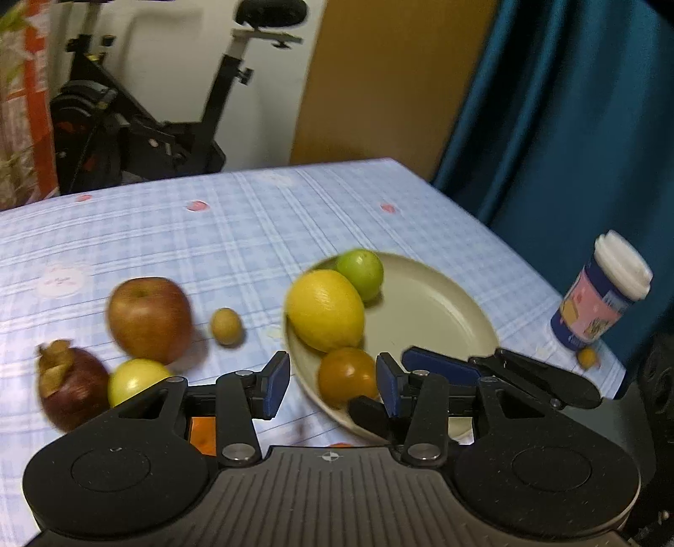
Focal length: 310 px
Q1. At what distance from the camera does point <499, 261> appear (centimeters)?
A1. 41.1

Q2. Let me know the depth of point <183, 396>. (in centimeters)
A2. 8.1

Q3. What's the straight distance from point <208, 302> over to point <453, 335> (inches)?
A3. 8.5

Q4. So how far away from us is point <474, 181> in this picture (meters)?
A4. 0.590

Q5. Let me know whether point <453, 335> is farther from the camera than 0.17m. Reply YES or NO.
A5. YES

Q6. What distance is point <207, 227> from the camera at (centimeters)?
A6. 31.6

